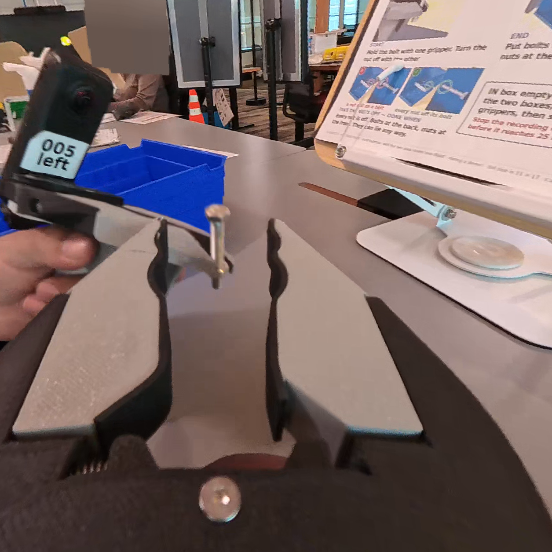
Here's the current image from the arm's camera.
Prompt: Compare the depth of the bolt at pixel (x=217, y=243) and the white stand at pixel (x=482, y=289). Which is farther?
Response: The white stand.

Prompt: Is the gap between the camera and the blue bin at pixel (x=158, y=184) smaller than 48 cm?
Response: Yes.

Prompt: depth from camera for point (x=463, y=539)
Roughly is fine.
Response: Around 6 cm.

